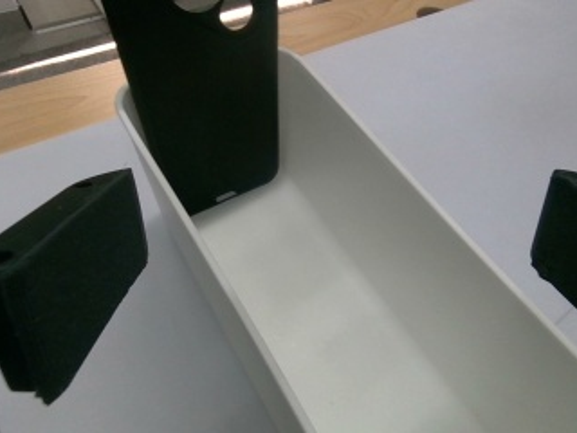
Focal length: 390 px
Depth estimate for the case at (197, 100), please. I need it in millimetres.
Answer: about 206 mm
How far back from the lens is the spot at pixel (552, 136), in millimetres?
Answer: about 334 mm
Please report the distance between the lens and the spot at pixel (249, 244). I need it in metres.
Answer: about 0.250 m
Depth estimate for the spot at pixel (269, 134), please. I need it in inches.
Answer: about 9.7 in
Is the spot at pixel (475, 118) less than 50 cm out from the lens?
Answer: yes
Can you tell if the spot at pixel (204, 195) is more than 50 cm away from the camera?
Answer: no
